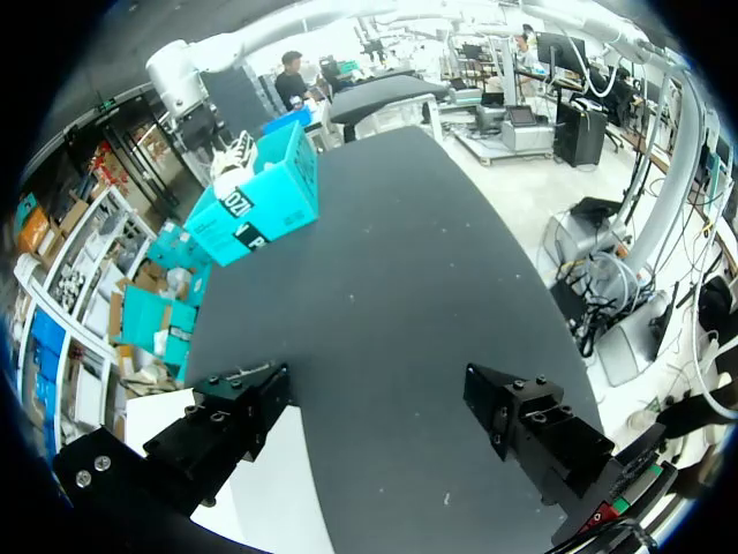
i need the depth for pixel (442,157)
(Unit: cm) Somewhere near 54 centimetres.
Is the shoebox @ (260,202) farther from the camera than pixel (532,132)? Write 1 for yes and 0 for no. 0
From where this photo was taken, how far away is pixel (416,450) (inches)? 9 inches or so.
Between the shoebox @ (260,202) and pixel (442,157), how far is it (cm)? I get 44 centimetres.
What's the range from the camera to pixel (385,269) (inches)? 15 inches from the camera.
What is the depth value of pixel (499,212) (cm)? Its depth is about 134 centimetres.
